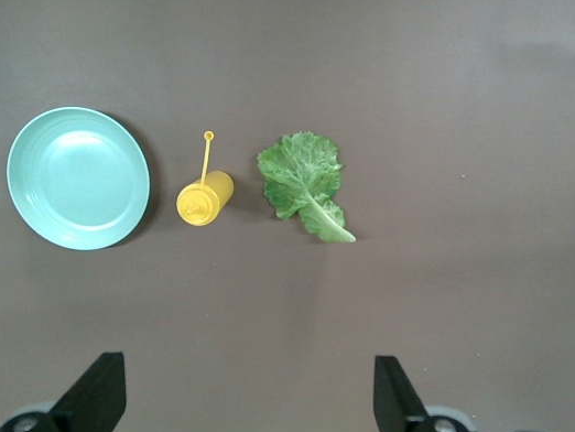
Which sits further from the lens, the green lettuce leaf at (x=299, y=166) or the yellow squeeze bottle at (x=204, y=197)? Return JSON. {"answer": "green lettuce leaf"}
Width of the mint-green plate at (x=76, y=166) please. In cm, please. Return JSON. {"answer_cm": 20.0}
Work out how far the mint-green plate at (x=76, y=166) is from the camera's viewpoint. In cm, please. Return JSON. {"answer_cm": 60.3}
